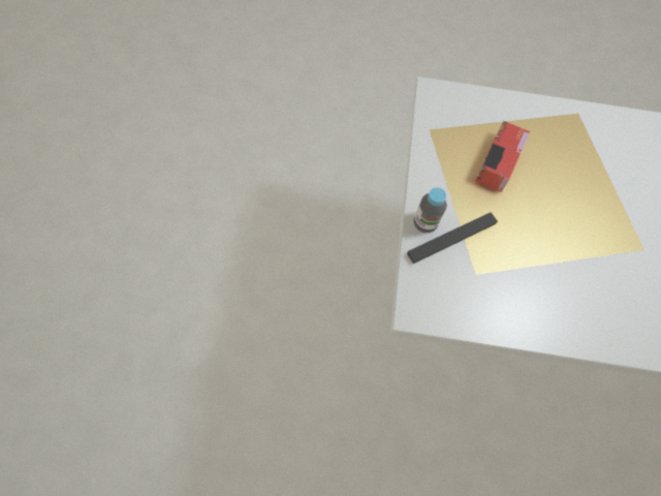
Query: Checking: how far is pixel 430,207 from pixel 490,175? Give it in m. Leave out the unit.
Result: 0.17
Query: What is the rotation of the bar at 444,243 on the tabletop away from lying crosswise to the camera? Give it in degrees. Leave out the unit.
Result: 28
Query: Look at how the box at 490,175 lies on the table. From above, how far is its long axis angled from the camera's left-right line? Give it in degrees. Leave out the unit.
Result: 63
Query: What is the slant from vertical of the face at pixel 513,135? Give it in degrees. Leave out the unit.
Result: 90
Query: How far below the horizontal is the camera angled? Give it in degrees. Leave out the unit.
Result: 63
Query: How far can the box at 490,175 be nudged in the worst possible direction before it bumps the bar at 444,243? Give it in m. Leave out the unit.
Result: 0.06
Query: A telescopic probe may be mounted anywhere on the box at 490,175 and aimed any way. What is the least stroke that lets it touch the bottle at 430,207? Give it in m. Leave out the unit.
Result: 0.12
